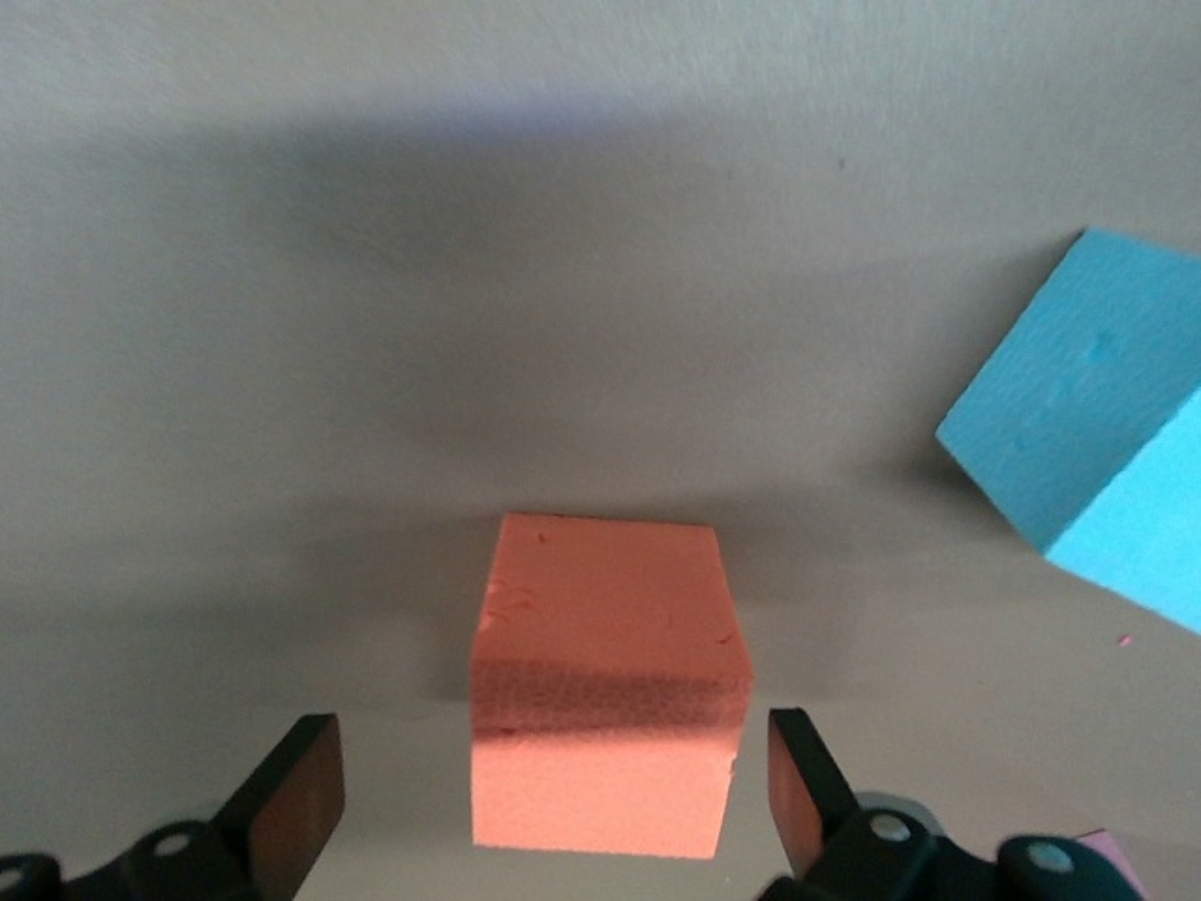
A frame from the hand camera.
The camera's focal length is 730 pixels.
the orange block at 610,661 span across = 59 millimeters
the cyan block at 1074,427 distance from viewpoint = 146 millimeters
